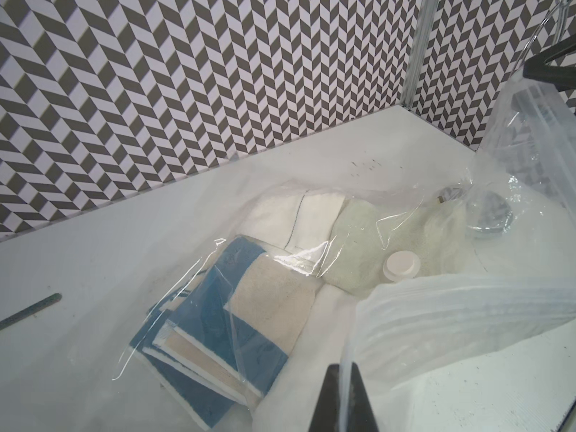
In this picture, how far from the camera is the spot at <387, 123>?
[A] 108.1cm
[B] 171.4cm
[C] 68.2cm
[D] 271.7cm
[C]
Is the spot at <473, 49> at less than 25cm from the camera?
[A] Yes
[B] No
[B]
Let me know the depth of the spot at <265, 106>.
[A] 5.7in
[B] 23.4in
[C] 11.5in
[B]
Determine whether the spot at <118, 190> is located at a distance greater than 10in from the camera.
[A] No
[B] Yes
[B]
